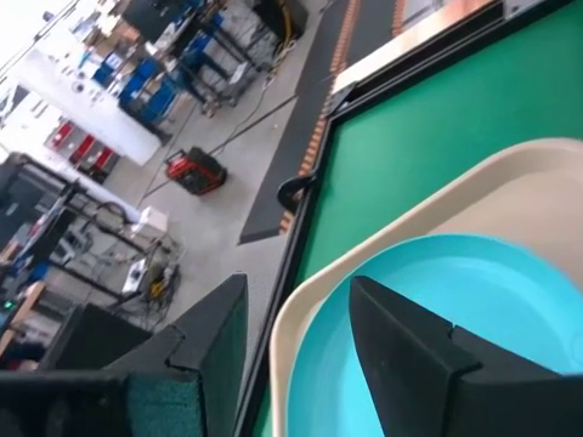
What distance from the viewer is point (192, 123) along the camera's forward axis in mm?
5599

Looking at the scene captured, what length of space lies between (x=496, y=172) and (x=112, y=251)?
414.1 cm

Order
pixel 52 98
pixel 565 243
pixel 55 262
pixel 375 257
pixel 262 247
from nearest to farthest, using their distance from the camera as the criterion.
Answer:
pixel 565 243
pixel 375 257
pixel 262 247
pixel 55 262
pixel 52 98

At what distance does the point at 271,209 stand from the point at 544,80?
2.238m

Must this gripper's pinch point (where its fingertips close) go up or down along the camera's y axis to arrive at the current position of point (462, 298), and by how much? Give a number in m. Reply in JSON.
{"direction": "down", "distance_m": 0.044}

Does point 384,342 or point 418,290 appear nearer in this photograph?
point 384,342

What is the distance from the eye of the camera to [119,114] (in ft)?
17.753

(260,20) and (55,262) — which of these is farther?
(260,20)

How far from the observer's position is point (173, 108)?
613.4 centimetres

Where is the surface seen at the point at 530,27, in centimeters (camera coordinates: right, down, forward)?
(27.7, -22.3, 47.6)

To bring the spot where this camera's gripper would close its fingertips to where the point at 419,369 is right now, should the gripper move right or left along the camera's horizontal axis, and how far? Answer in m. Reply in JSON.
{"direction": "right", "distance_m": 0.020}

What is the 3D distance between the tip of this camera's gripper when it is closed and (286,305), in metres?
0.369

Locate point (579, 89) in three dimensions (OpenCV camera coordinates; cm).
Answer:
(26.7, -12.0, 38.2)

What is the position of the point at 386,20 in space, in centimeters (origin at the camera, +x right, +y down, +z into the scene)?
(68.2, -143.0, 288.4)

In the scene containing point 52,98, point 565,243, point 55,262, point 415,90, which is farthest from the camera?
point 52,98

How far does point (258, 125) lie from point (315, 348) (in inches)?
136.91

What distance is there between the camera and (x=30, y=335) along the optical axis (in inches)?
102.52

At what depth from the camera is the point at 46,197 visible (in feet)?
9.961

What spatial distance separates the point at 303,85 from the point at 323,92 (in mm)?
437

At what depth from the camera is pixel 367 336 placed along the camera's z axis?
9.3cm

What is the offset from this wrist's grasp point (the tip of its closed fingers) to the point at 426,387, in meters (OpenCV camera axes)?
(0.020, 0.009, -0.042)

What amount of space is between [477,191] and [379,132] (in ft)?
0.736

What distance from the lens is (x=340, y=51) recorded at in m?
3.185

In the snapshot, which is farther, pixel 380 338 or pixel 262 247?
pixel 262 247

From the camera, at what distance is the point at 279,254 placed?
88.52 inches

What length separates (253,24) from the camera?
467.5cm

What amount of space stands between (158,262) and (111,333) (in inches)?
38.57
